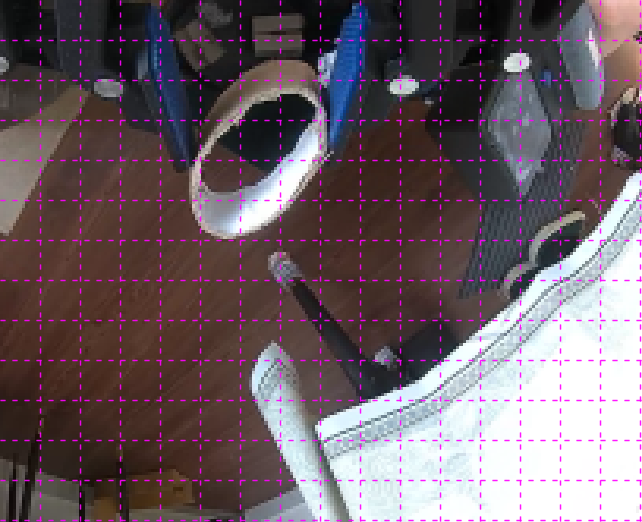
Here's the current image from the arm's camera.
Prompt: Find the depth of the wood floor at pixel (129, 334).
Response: 83.3 cm

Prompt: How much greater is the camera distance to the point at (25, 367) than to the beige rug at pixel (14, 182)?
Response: 25.5 cm

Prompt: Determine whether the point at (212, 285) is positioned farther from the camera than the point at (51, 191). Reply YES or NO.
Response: YES

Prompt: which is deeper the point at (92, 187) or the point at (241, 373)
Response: the point at (241, 373)

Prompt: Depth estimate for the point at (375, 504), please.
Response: 35.9 cm

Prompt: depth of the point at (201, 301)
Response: 84.2 cm

